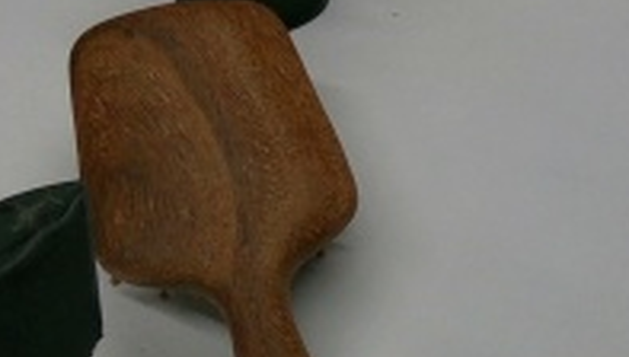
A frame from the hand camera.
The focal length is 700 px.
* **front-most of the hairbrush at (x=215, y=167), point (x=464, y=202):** the hairbrush at (x=215, y=167)
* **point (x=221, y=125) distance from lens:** 0.218 metres
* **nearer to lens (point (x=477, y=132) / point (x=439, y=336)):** point (x=439, y=336)
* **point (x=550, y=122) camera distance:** 0.281 metres
